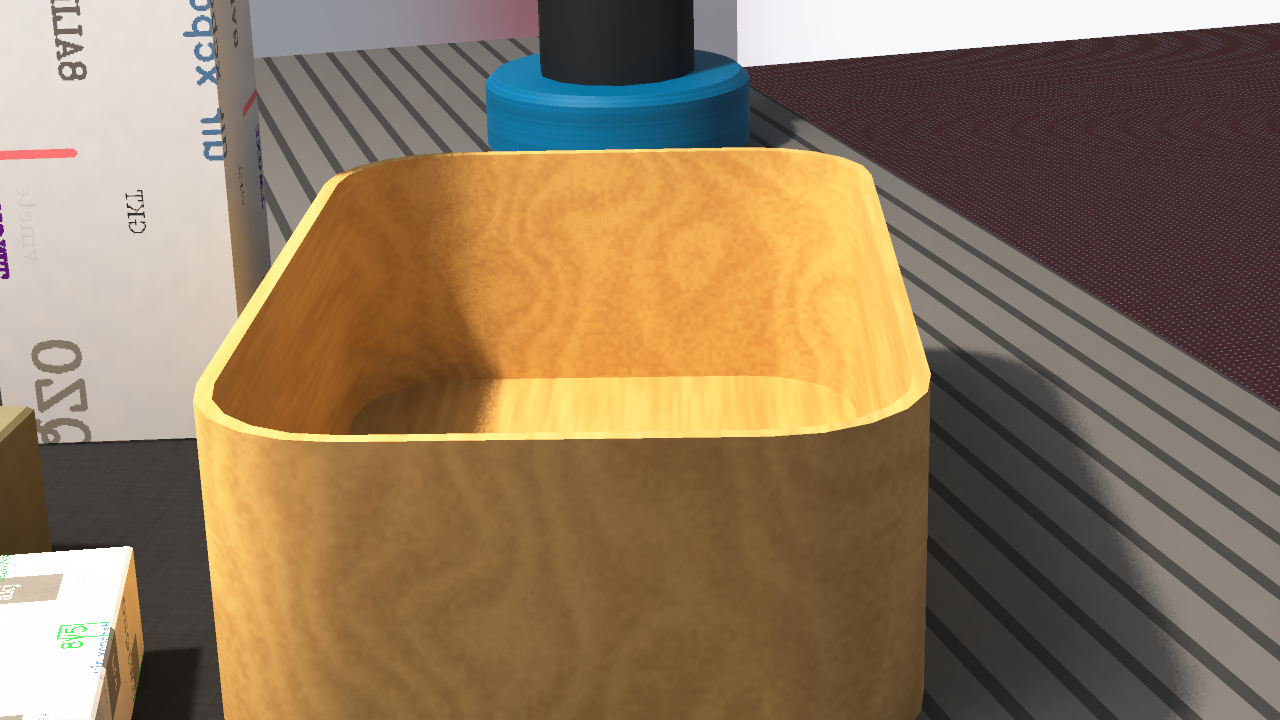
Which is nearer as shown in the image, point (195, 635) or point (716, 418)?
point (195, 635)

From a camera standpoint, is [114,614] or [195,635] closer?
[114,614]

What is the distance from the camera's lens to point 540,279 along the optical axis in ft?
2.186

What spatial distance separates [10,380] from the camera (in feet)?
2.078

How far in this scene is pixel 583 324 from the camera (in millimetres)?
671

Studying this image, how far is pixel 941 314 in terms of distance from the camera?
73.9 centimetres

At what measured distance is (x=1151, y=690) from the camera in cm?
48.3

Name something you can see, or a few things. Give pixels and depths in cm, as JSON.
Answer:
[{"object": "bin", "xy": [574, 520], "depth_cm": 43.6}]

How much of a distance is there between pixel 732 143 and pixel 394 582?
531mm

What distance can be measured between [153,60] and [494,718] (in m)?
0.244

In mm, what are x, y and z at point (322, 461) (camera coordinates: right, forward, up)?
(-64, 433, -20)

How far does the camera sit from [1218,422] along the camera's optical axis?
2.091ft

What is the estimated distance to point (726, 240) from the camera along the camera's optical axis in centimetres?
66.1

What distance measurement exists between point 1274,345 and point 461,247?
9.255 feet

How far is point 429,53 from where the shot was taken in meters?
1.191

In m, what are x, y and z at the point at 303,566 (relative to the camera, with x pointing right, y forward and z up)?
(-0.069, 0.442, -0.042)

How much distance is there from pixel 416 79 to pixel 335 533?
2.342ft

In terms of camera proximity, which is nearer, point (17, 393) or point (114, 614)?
point (114, 614)
